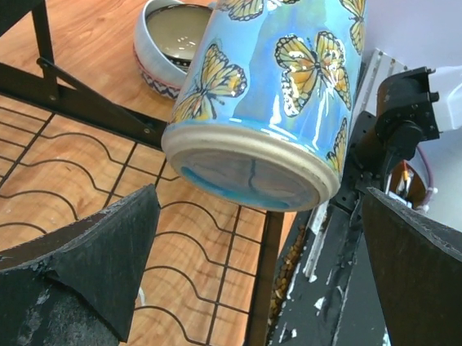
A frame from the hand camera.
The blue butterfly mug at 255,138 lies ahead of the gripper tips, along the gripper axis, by 0.6 centimetres.
